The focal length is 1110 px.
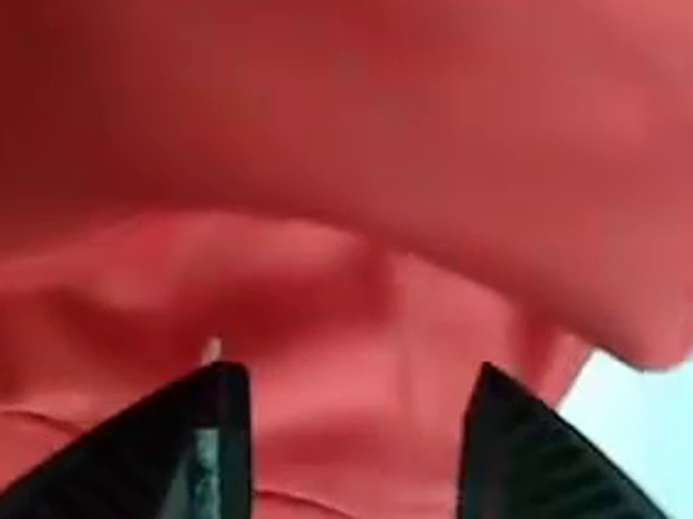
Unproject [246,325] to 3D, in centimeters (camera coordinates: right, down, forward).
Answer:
(-1.5, 1.0, 17.0)

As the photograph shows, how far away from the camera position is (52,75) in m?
0.152

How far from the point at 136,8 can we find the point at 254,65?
1.8 cm

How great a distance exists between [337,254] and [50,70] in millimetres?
50

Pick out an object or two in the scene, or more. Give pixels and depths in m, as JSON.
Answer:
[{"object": "rumpled red shirt", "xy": [195, 72], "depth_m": 0.152}]

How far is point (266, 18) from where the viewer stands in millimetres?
151

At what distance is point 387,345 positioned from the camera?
17.3 cm

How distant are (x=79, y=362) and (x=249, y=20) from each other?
0.186 ft

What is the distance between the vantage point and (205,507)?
4.83 inches

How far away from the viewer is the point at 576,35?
15.5cm

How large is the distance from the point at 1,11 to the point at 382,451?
8.8cm

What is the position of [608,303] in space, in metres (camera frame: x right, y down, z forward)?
(0.038, 0.006, 0.167)

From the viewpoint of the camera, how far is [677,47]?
15.5cm

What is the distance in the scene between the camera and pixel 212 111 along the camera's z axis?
0.154 metres

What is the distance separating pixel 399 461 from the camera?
0.180 metres
